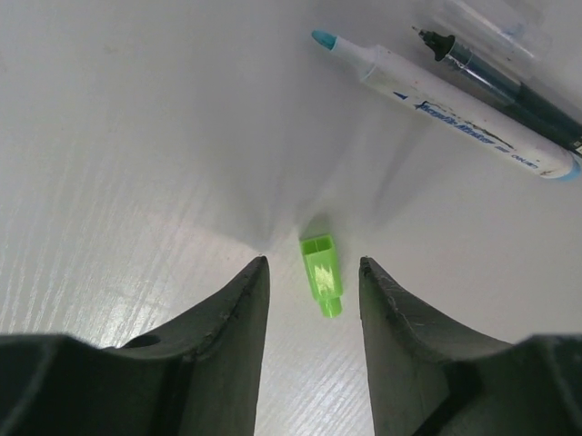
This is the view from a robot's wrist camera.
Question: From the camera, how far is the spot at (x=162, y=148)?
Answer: 138 mm.

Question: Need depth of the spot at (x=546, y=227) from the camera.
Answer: 163 mm.

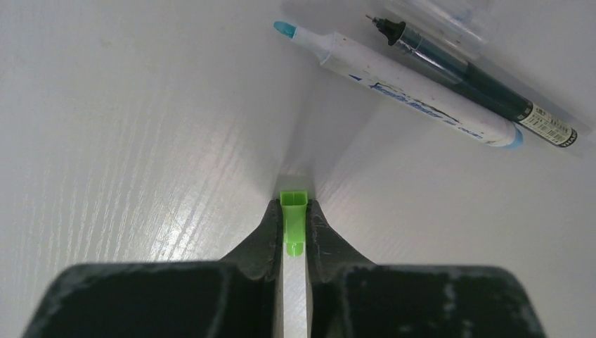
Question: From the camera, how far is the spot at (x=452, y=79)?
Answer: 115 mm.

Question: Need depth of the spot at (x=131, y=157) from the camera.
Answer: 133 mm.

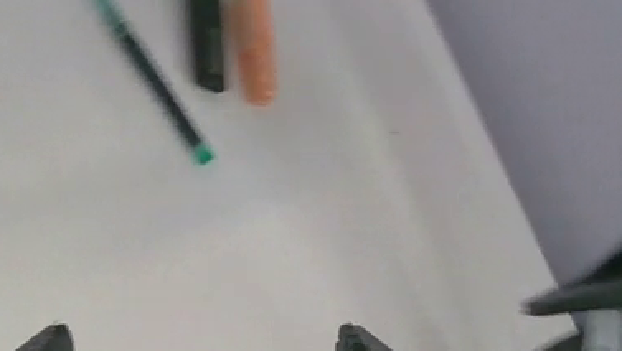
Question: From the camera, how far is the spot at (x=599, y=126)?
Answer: 746 mm.

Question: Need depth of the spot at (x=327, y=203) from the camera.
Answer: 498 mm.

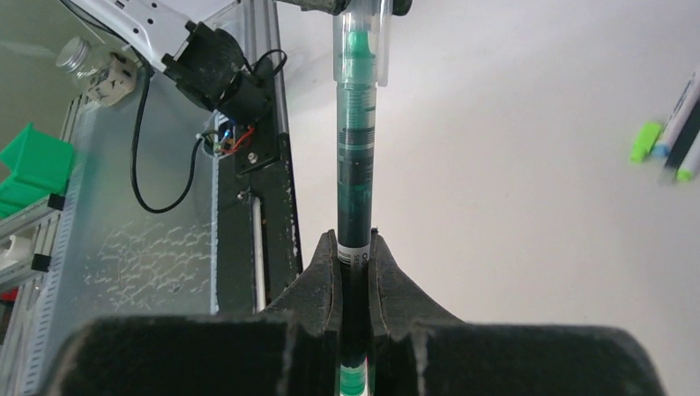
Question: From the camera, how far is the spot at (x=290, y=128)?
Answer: 528 mm.

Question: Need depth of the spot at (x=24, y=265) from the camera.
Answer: 662 mm.

